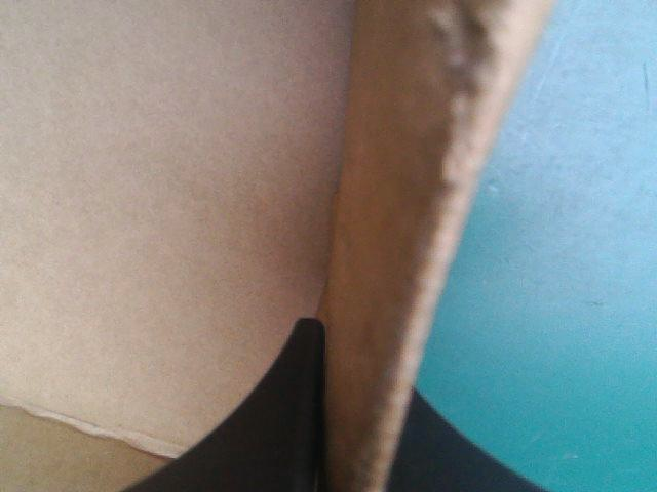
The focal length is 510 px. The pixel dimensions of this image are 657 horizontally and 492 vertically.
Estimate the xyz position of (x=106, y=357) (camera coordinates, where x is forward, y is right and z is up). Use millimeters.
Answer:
(175, -76, -46)

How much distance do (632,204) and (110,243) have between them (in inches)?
6.20

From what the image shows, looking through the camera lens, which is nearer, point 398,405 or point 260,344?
point 398,405

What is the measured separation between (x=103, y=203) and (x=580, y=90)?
143 mm

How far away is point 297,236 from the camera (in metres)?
0.155

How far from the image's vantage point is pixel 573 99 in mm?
140

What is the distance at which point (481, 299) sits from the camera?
0.159 m

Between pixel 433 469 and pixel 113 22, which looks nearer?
pixel 433 469

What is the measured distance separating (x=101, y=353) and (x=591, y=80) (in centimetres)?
17.4

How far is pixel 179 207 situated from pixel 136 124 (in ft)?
0.089

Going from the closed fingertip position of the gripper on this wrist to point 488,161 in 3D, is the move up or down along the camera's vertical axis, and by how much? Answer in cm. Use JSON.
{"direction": "up", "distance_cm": 5.0}

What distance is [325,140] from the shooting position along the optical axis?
146 millimetres

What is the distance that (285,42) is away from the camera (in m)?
0.140

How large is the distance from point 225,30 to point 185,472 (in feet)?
0.375

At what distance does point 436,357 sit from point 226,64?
0.367 feet

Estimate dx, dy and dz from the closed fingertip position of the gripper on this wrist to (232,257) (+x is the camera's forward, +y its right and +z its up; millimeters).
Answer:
(37, -31, 21)

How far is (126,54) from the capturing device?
0.476ft

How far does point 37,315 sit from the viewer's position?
0.568ft

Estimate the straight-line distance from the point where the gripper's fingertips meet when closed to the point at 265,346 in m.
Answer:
0.051

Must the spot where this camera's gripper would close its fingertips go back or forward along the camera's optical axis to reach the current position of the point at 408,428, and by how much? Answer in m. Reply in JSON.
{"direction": "back", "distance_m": 0.047}

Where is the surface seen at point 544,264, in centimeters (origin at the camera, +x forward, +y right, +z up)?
(15.4, 6.5, -1.3)

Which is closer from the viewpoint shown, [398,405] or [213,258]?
[398,405]

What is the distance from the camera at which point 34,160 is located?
15.8cm

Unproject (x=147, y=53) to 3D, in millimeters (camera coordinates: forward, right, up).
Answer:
(144, -51, 48)

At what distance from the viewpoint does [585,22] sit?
0.134m
